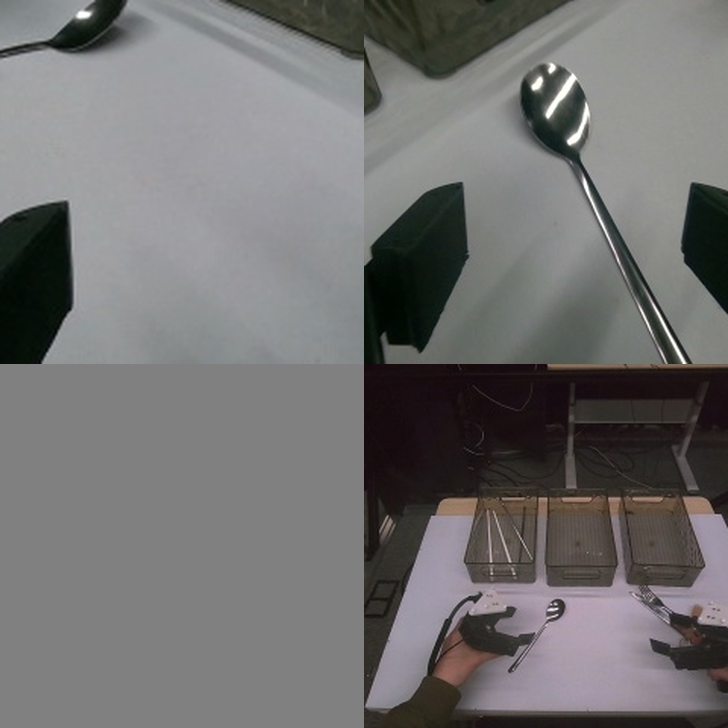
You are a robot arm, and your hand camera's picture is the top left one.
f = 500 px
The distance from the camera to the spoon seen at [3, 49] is 29.0 centimeters.
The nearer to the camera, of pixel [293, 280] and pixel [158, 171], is pixel [293, 280].
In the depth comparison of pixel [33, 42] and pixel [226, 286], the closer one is pixel [226, 286].
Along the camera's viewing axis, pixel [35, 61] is 27.8 centimeters out.
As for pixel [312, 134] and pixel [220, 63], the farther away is pixel [220, 63].
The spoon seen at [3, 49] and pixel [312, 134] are 18.5 centimeters apart.
